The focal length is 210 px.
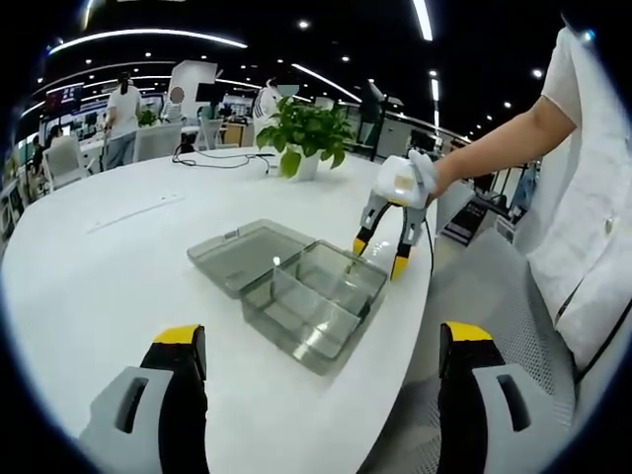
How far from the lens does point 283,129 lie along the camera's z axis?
2.092 ft

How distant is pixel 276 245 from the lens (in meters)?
0.322

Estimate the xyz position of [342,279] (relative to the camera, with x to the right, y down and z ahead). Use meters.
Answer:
(0.033, 0.068, 0.315)

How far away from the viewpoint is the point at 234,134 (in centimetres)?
408.4

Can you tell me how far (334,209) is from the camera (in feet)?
1.856

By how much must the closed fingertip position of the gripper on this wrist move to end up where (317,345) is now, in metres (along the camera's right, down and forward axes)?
(-0.007, 0.064, 0.095)

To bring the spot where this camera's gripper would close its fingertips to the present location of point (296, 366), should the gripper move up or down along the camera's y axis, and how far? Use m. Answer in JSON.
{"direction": "down", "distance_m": 0.076}

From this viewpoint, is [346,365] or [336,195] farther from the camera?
[336,195]

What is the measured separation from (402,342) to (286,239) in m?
0.237

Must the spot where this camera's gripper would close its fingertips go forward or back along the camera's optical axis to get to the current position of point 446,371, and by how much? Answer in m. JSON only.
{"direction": "back", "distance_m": 0.051}

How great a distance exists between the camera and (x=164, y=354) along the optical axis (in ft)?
0.193

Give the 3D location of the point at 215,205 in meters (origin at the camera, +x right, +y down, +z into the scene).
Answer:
(-0.247, -0.070, 0.445)

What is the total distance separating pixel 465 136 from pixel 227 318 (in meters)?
6.183

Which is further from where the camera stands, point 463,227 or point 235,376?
point 463,227

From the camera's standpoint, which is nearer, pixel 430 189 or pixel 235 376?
pixel 235 376

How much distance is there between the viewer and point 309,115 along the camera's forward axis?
62.8 cm

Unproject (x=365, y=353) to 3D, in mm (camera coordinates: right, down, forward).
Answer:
(53, 137, 211)

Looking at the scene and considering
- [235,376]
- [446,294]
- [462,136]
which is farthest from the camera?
[462,136]

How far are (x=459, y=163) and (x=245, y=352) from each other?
0.418 m

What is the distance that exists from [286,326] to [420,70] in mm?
4755

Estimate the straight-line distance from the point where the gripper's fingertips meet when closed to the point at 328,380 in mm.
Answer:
106

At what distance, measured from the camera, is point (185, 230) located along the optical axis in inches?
13.15

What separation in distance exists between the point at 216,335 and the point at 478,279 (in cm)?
36.2

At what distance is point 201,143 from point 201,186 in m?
2.121

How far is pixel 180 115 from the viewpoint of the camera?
8.584ft

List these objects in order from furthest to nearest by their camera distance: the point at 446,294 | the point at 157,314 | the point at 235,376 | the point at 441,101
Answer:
the point at 441,101, the point at 446,294, the point at 157,314, the point at 235,376

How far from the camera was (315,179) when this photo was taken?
0.811m
